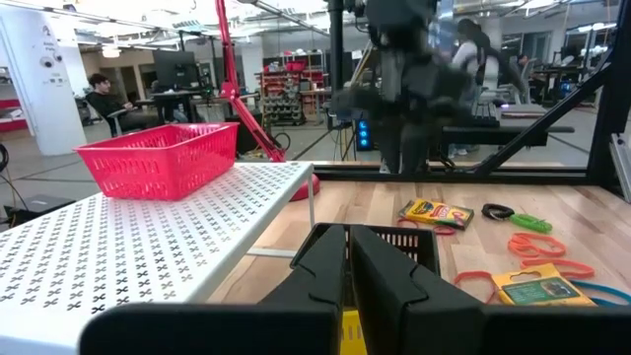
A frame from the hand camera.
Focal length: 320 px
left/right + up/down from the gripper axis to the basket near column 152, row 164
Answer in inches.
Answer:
left by 6.7 in, then down by 1.3 in
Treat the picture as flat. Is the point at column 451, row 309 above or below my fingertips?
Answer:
below
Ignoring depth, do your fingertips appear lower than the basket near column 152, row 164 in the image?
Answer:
yes
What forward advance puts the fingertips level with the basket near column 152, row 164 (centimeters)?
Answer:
approx. 19.6 cm
